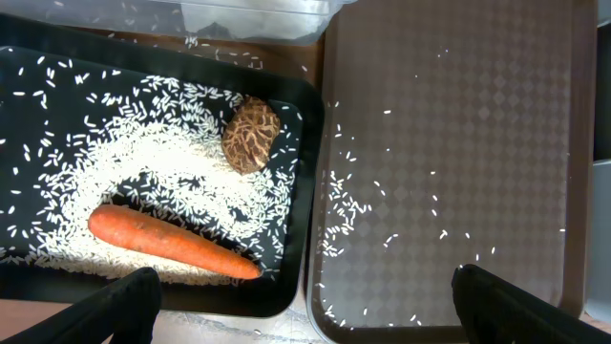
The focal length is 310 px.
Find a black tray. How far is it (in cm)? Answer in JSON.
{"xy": [255, 299], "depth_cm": 26.2}
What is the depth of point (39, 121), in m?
0.243
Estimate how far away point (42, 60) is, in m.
0.245
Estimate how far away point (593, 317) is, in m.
0.333
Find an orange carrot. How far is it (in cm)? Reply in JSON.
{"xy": [132, 230], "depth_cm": 22.9}
